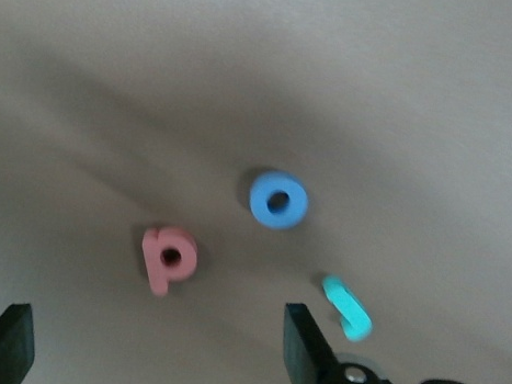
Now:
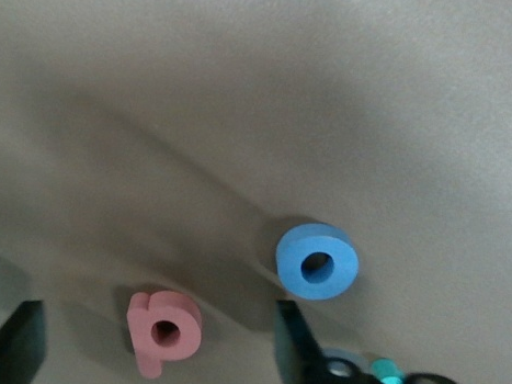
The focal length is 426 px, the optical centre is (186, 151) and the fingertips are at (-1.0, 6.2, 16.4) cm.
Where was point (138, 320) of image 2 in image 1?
[150, 249]
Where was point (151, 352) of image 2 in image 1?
[160, 274]
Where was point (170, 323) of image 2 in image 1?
[174, 250]
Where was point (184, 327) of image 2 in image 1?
[184, 253]
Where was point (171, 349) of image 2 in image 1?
[175, 270]
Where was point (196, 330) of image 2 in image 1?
[193, 255]
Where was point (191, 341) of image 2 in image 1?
[189, 264]
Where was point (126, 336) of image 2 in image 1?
[141, 264]
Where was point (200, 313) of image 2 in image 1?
[195, 242]
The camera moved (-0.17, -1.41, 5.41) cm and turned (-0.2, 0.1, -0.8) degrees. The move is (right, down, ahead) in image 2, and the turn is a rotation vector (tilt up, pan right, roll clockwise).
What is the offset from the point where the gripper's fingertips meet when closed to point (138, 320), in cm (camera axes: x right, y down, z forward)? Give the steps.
In image 1: (150, 249)
Lens distortion: small
With the camera's turn undone = (150, 249) rotated by (0.2, -0.1, 0.8) degrees = (148, 247)
Parallax in y = 247 - 320 = -73 px
Pixels from centre = 247 - 151 = 96 px
Depth = (focal length * move down - pixels from centre * move ahead) / parallax = (426 * (-1.41) - 96 * 5.41) / (-73) = (-600.66 - 519.36) / (-73) = -1120.02 / (-73) = 15.3 cm
Right of the camera = (x - centre x) * depth / focal length = (138 - 186) * 15.3 / 426 = -1.7 cm
Down from the camera = (y - centre y) * depth / focal length = (320 - 151) * 15.3 / 426 = 6.1 cm
Offset = (right, down, depth) - fingertips = (-1.7, 6.1, 15.3) - (-1.0, 6.2, 16.4) = (-0.7, -0.1, -1.1) cm
If I closed now, would that point be between the fingertips? yes
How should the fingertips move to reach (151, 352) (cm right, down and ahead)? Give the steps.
In image 1: (160, 274)
Lens distortion: small
With the camera's turn undone = (160, 274) rotated by (0.2, -0.1, 0.8) degrees = (158, 272)
Parallax in y = 272 - 352 = -80 px
Pixels from centre = 272 - 151 = 121 px
Depth = (focal length * move down - pixels from centre * move ahead) / parallax = (426 * (-1.41) - 121 * 5.41) / (-80) = (-600.66 - 654.61) / (-80) = -1255.27 / (-80) = 15.7 cm
Right of the camera = (x - centre x) * depth / focal length = (151 - 186) * 15.7 / 426 = -1.3 cm
Down from the camera = (y - centre y) * depth / focal length = (352 - 151) * 15.7 / 426 = 7.4 cm
Offset = (right, down, depth) - fingertips = (-1.3, 7.4, 15.7) - (-1.0, 6.2, 16.4) = (-0.3, 1.2, -0.7) cm
If I closed now, would that point be between the fingertips? maybe
